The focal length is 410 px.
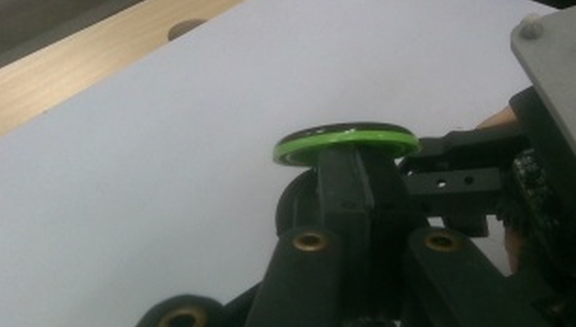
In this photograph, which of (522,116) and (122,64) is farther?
(122,64)

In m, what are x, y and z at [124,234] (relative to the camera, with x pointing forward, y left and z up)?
(0.237, 0.092, -0.040)

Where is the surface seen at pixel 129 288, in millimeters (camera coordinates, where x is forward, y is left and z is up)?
(218, 82, -65)

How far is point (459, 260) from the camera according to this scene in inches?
2.58

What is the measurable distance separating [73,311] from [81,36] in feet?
0.924

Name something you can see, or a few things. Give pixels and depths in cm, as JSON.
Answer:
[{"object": "round green-rimmed flip lid", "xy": [346, 141], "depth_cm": 10.1}]

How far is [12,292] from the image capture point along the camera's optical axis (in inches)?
8.55

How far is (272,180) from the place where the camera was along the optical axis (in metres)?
0.261

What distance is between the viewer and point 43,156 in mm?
273

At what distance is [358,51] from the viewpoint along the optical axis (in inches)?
13.72

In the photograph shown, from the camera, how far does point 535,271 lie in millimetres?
121

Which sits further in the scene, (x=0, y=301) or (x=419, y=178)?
(x=0, y=301)

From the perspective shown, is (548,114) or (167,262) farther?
(167,262)

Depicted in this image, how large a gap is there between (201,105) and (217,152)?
0.048 m

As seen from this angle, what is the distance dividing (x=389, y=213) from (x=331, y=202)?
11 millimetres

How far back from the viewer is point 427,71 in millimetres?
333

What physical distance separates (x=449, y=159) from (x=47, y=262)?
212 mm

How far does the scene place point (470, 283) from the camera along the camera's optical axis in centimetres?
6.0
